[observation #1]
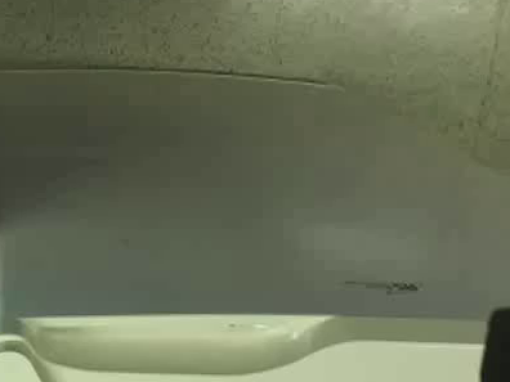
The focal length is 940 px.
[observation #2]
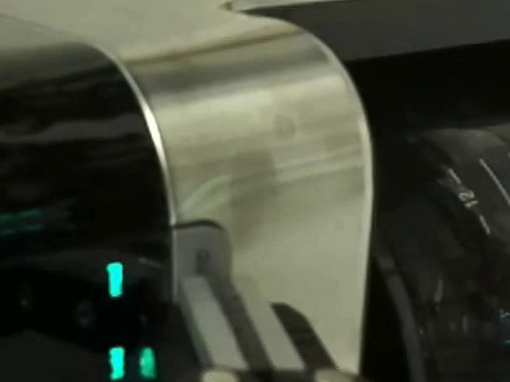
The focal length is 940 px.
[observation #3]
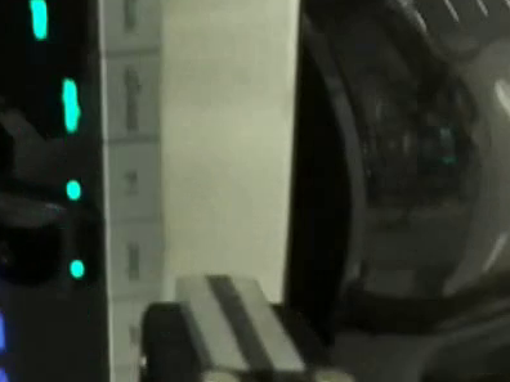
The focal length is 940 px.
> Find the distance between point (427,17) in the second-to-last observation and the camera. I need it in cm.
Roughly 24.0 centimetres from the viewpoint.
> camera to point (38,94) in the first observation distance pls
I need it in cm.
120.9 centimetres or so.
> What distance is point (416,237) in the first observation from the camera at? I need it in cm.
The depth is 74.9 centimetres.
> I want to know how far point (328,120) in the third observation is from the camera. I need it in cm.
About 22.8 centimetres.
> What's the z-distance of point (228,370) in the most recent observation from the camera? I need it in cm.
Its depth is about 13.4 centimetres.
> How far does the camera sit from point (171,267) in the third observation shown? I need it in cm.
It's roughly 18.5 centimetres from the lens.
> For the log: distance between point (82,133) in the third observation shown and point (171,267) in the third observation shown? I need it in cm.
That's roughly 3.6 centimetres.
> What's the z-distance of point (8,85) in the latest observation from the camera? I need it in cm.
It's 15.3 centimetres away.
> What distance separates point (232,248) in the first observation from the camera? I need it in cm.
I'd say 66.5 centimetres.
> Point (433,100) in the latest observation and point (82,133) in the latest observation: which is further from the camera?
point (433,100) in the latest observation
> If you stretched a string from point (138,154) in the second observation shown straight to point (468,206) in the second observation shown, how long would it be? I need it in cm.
11.8 centimetres
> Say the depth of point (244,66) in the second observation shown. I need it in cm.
Somewhere near 17.4 centimetres.
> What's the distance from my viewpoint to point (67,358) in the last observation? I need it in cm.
Close to 18.0 centimetres.
